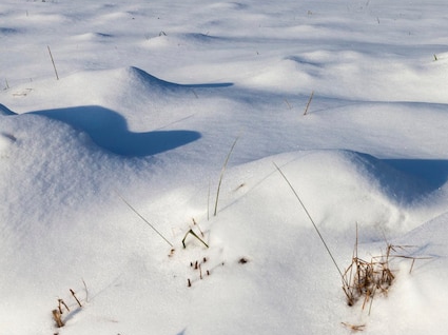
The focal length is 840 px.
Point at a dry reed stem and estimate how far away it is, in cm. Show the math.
Location: (222, 174)
Edge pixels: (213, 216), (237, 136)
Apparent span = sqrt((237 - 213)^2 + (216 - 136)^2) = 84 px
Physical span: about 18.7 cm
Distance = focal length * physical span / apparent span = 840 * 18.7 / 84 = 187.0 cm
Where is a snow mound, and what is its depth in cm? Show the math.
Location: (319, 194)
Edge pixels: (233, 196), (425, 192)
Apparent span = sqrt((425 - 233)^2 + (196 - 192)^2) = 192 px
Physical span: about 44.0 cm
Distance = focal length * physical span / apparent span = 840 * 44.0 / 192 = 192.5 cm
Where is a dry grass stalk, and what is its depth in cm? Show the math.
Location: (315, 229)
Edge pixels: (274, 162), (349, 298)
Apparent span = sqrt((349 - 274)^2 + (298 - 162)^2) = 155 px
Physical span: about 31.8 cm
Distance = focal length * physical span / apparent span = 840 * 31.8 / 155 = 172.3 cm
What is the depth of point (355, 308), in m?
1.681
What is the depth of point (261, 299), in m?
1.708
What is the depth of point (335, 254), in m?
1.810
